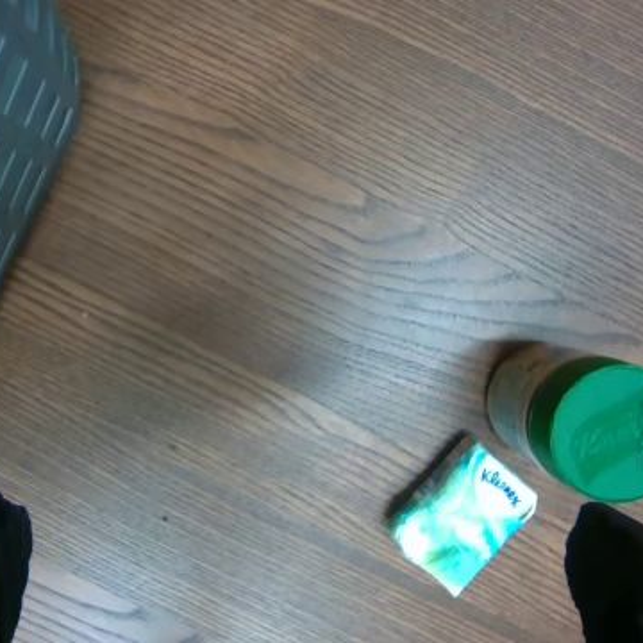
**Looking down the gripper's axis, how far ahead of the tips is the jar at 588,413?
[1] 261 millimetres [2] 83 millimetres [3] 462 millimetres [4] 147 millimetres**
4

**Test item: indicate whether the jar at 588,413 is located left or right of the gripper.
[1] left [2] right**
2

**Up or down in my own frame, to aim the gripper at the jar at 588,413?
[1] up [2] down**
2

